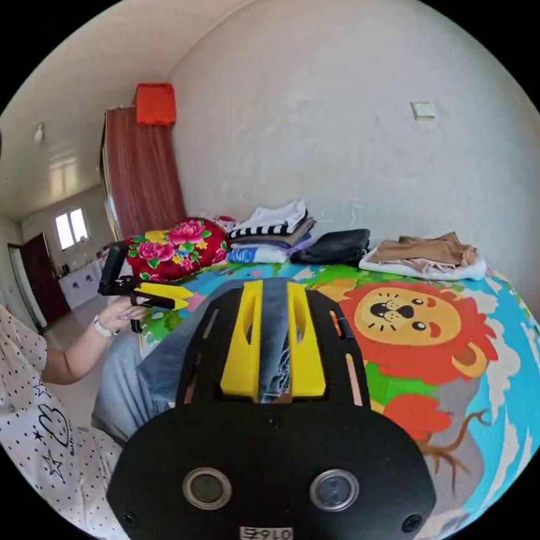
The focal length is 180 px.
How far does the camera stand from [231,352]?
0.227 ft

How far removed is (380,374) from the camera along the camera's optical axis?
26.4cm

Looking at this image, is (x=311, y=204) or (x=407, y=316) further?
(x=311, y=204)

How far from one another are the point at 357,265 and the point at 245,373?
851 millimetres

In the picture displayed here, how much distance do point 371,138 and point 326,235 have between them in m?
0.690

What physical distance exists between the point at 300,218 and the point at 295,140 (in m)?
0.585

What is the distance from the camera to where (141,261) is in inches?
39.41

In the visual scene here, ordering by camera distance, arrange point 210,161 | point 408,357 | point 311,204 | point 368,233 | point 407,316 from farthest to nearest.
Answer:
point 210,161, point 311,204, point 368,233, point 407,316, point 408,357

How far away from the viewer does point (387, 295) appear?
20.04 inches

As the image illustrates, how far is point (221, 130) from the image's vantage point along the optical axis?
1.351 m

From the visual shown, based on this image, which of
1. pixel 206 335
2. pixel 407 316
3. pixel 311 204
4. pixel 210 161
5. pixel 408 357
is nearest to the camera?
pixel 206 335

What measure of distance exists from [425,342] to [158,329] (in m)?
0.846

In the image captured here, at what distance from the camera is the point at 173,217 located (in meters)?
1.917

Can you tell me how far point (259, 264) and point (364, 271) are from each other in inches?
24.19

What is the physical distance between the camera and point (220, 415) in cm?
4.2

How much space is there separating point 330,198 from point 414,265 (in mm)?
726

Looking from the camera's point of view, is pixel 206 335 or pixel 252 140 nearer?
pixel 206 335

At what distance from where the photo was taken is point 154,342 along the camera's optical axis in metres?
0.517

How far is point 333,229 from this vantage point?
1.174 metres

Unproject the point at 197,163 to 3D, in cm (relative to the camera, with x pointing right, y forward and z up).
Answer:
(-79.1, 168.9, 117.3)

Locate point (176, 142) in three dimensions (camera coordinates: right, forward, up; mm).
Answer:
(-1158, 1750, 1607)

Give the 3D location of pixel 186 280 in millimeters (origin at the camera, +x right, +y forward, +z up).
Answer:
(-527, 1055, -61)

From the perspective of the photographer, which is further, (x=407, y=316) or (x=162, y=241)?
(x=162, y=241)
